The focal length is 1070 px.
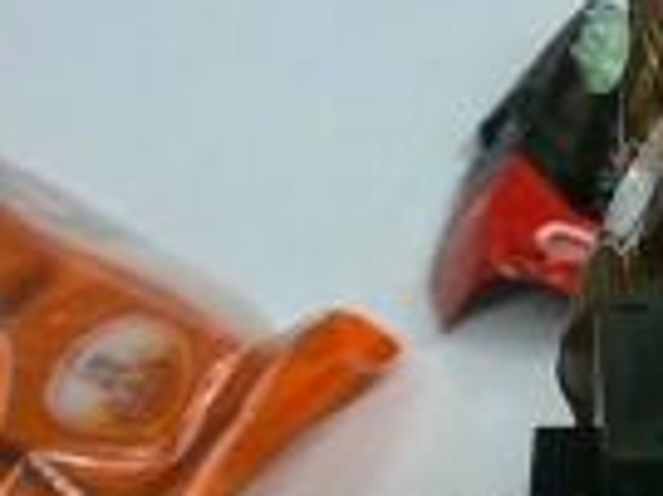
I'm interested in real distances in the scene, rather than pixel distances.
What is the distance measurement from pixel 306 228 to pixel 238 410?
3.53 inches

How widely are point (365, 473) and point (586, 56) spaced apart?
16.9cm

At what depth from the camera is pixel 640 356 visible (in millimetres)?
88

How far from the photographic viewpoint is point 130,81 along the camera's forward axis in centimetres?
41.7

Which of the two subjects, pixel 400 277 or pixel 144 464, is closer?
pixel 144 464

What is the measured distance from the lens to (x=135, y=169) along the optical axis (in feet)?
1.243

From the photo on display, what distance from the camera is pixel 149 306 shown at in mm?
299

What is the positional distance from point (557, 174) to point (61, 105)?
18.0 cm

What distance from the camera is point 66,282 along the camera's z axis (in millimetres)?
319

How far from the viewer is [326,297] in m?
0.329

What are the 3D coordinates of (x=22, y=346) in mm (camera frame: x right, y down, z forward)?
(-76, 26, 297)

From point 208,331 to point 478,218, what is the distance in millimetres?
80

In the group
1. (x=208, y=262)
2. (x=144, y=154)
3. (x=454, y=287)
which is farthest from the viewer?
(x=144, y=154)

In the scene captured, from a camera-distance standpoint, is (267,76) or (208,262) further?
(267,76)

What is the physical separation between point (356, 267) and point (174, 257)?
0.178 ft

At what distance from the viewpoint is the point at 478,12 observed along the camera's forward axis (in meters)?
0.437

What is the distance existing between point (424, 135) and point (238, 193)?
68 mm

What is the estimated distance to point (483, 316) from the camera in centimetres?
31.6

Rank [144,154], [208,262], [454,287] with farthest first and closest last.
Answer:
1. [144,154]
2. [208,262]
3. [454,287]

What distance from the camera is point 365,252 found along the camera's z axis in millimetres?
341

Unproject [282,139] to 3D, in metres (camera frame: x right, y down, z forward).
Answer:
(-0.015, -0.037, 0.385)

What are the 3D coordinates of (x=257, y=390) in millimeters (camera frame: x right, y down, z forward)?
(-18, 36, 279)

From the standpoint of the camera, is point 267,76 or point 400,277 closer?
point 400,277
